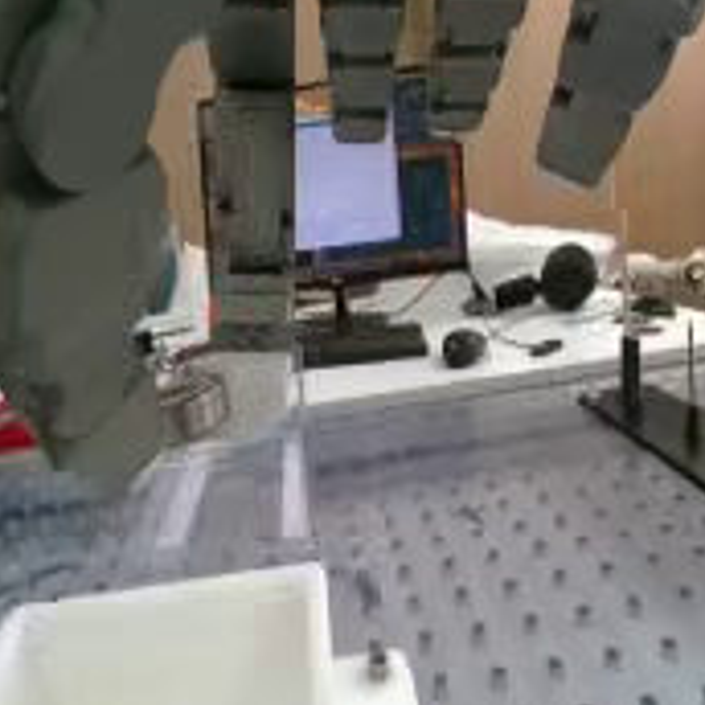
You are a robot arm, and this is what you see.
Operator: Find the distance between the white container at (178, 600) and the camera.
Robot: It's 18.6 cm away.
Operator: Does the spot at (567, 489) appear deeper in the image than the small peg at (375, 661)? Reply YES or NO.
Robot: YES
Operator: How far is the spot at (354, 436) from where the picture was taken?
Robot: It's roughly 47.8 cm from the lens.
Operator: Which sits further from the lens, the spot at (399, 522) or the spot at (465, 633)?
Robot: The farther one is the spot at (399, 522).
